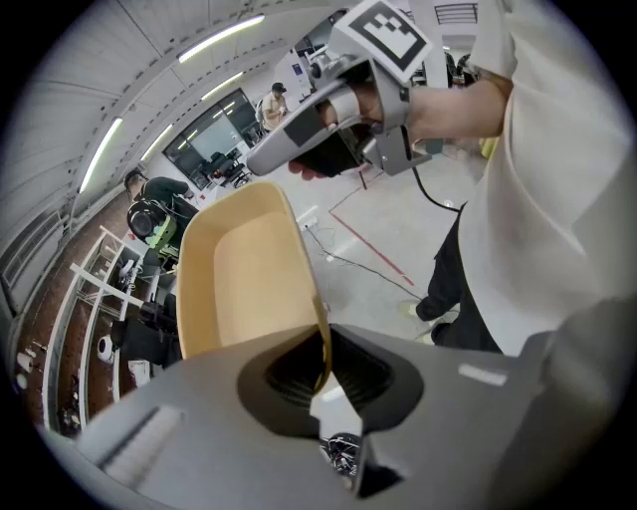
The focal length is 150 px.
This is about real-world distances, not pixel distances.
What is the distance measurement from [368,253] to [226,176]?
4.085 meters

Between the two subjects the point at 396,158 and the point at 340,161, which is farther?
the point at 340,161

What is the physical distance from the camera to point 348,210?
162.4cm

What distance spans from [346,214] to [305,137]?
1.576 m

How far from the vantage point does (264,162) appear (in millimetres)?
113

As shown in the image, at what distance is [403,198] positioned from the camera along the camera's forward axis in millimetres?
1433

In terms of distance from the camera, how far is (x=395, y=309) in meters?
0.993

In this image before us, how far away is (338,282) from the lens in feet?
4.129

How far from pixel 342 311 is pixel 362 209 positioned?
1.064 m

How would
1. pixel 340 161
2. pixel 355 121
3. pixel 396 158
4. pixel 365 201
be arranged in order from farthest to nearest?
pixel 365 201 → pixel 340 161 → pixel 396 158 → pixel 355 121

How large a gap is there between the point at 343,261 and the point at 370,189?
982 mm

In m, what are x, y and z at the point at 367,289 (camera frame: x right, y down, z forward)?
(0.364, 0.281, 1.139)

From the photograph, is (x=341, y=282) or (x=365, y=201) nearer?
(x=341, y=282)

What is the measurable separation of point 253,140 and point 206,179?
215.0cm

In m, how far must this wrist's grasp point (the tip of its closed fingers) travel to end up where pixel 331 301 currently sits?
1.144

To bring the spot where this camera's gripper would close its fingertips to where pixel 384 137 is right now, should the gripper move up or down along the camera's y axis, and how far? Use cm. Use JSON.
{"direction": "up", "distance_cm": 15.7}

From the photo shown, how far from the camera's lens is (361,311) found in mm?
1075

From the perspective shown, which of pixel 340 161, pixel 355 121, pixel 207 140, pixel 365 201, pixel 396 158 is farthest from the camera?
pixel 207 140

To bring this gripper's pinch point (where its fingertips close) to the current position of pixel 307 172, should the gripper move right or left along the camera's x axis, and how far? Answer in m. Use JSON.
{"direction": "left", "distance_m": 0.025}

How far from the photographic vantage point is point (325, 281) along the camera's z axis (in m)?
1.309

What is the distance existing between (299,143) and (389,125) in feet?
0.256

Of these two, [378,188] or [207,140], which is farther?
[207,140]

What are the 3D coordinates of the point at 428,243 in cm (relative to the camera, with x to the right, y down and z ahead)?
(90.9, -8.8, 112.0)

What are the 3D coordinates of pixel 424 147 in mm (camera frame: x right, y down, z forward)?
(1554, -1605, 1722)

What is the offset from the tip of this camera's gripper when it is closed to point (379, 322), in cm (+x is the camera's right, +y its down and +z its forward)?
(41.2, 44.3, 88.2)

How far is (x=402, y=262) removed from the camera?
113.5 cm

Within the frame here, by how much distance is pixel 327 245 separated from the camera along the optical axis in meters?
1.494
